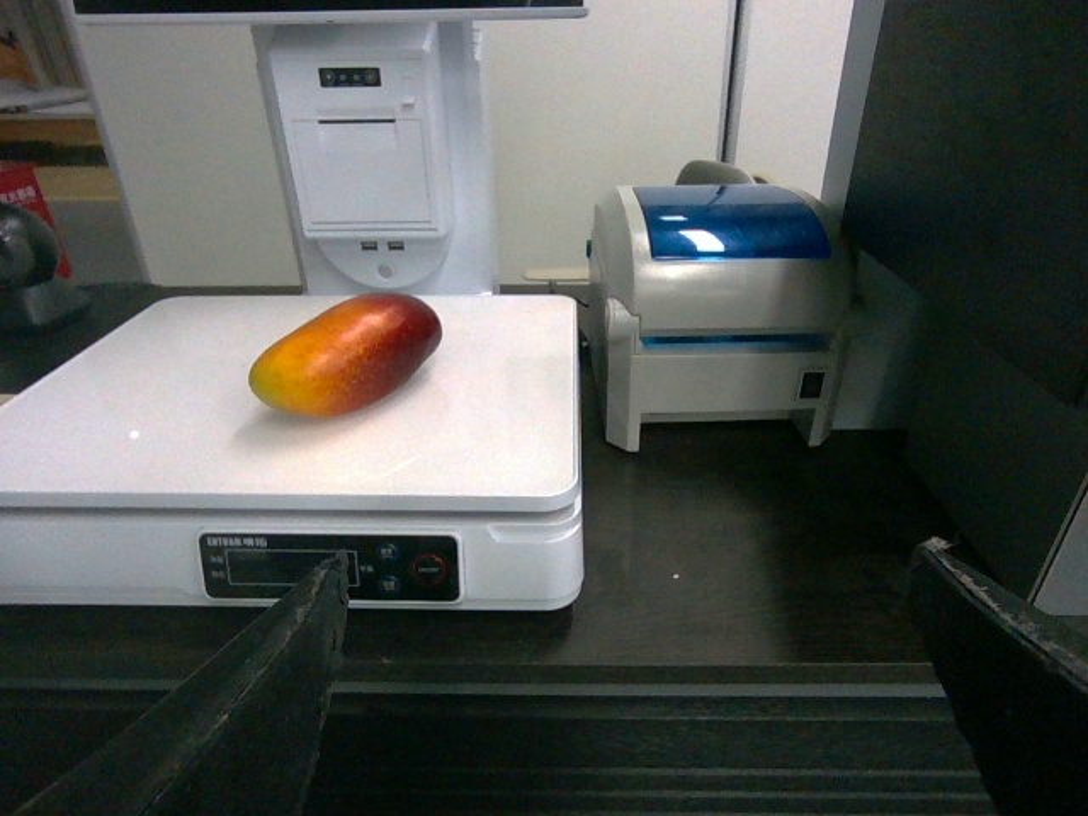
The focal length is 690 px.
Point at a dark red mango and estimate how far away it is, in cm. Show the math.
Pixel: (349, 352)
Edge pixels: (270, 407), (429, 308)
Size in the image = √((429 - 270)² + (407 - 308)²) = 187 px
Physical size ≈ 11.1 cm
Depth = focal length · physical size / size in the image = 690 · 11.1 / 187 = 41.0 cm
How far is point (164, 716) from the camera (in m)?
0.070
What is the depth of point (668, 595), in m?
0.398
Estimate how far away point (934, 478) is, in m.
0.479
